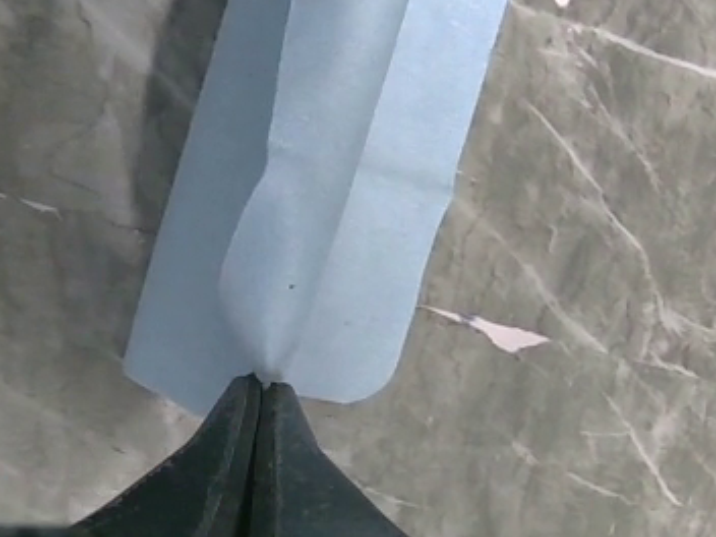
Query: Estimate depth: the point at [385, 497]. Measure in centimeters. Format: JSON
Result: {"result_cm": 20.8}
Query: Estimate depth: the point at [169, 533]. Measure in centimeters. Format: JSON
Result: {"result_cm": 7.6}
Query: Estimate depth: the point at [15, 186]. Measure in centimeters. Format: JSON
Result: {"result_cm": 15.6}
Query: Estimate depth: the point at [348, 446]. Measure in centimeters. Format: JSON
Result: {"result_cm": 20.0}
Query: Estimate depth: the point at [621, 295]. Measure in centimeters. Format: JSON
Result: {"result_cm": 22.8}
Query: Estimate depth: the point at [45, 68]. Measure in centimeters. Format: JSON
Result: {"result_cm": 15.5}
